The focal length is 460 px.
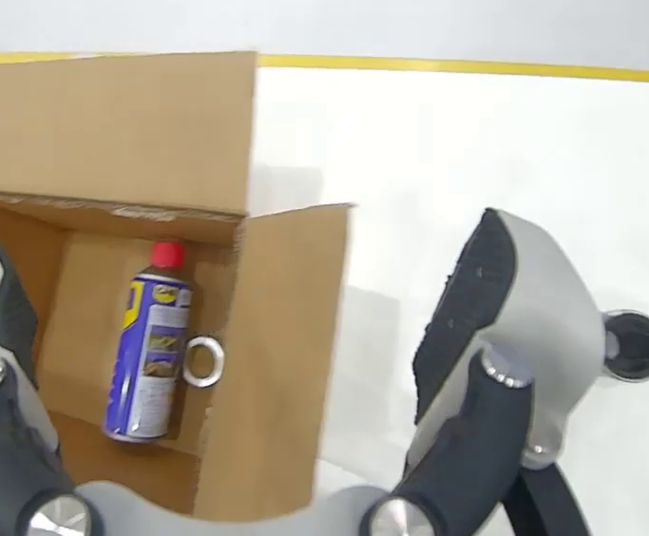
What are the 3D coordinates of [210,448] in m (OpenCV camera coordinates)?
(-0.079, 0.122, 0.306)

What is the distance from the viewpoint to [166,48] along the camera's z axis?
1319 mm

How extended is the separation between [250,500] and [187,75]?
0.280 m

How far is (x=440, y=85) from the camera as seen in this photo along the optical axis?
0.479 m

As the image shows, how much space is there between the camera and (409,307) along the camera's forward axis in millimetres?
459

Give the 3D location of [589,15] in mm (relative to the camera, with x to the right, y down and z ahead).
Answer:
(642, -606, 1108)

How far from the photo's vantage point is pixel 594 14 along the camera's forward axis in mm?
1105

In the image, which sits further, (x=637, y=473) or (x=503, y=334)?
(x=637, y=473)

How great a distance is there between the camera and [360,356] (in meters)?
0.460

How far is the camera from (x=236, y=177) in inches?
12.47

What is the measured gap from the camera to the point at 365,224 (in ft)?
1.559

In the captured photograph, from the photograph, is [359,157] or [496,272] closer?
[496,272]

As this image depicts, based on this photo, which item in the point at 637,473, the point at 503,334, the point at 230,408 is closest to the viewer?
the point at 503,334

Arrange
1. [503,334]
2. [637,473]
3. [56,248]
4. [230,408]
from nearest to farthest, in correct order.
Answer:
[503,334]
[230,408]
[637,473]
[56,248]

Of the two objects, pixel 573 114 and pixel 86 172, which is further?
pixel 573 114

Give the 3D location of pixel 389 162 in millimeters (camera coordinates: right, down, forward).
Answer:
(63, -108, 479)

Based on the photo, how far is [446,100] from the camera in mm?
476

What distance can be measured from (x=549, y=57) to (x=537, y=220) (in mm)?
876

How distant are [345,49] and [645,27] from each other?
2.340 ft

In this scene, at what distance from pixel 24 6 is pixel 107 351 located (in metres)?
1.725

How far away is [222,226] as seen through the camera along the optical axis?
0.348 metres

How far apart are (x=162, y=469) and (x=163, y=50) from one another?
1.306m

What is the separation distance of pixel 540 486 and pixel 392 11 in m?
1.347
